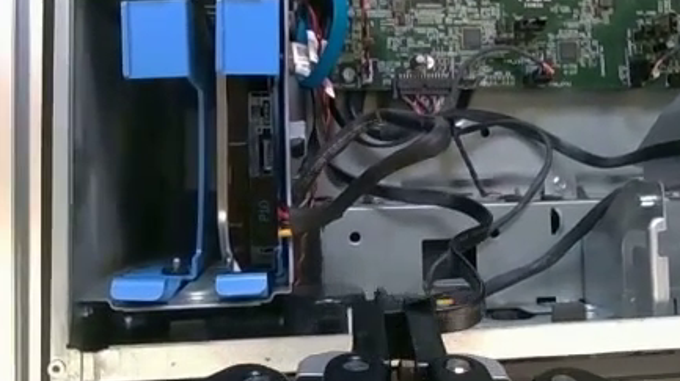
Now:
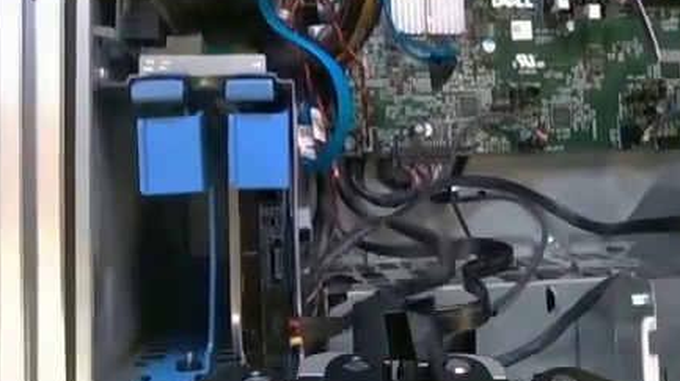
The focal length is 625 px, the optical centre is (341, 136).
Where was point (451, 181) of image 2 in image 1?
[454, 113]
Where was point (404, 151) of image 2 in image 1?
[405, 82]
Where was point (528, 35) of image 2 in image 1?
out of view
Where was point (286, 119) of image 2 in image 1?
[277, 5]
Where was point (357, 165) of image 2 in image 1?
[356, 97]
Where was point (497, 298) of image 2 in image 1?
[499, 217]
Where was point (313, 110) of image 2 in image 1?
[309, 32]
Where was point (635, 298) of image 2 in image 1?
[643, 200]
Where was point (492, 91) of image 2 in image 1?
[496, 24]
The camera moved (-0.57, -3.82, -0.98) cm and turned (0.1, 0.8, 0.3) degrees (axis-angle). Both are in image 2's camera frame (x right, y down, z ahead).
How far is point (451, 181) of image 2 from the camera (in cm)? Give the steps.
Match in image 1: (454, 113)
Lens distortion: small
Corrected for the turn = (454, 113) rotated by (-0.1, -0.8, -0.3) degrees = (445, 114)
Disparity in y = 114 − 181 = -67 px
Pixels from centre = 114 − 136 = -22 px
Depth = (focal length × move down − pixels from centre × move ahead) ÷ disparity = (625 × (-3.82) − (-22) × (-0.98)) ÷ (-67) = (-2387.5 − 21.56) ÷ (-67) = -2409.06 ÷ (-67) = 36.0 cm
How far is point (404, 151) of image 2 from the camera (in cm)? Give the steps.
Match in image 1: (405, 82)
Lens distortion: small
Corrected for the turn = (405, 82) rotated by (-0.1, -0.8, -0.3) degrees = (396, 83)
Disparity in y = 83 − 151 = -68 px
Pixels from centre = 83 − 136 = -53 px
Depth = (focal length × move down − pixels from centre × move ahead) ÷ disparity = (625 × (-3.82) − (-53) × (-0.98)) ÷ (-68) = (-2387.5 − 51.94) ÷ (-68) = -2439.44 ÷ (-68) = 35.9 cm
